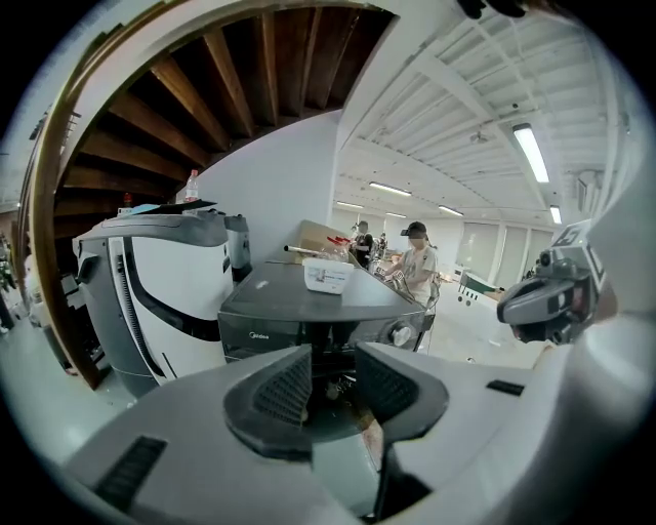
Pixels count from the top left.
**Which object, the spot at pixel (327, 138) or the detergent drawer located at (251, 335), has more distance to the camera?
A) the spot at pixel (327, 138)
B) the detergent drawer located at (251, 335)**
A) the spot at pixel (327, 138)

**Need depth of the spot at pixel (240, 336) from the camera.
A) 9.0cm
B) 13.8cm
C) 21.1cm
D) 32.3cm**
D) 32.3cm

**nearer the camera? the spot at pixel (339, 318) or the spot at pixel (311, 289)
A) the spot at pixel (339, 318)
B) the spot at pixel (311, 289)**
A) the spot at pixel (339, 318)

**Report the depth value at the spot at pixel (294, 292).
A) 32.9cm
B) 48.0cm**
B) 48.0cm

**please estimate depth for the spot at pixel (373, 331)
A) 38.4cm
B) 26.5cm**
A) 38.4cm

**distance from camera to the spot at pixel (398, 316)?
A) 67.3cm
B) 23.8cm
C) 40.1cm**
C) 40.1cm

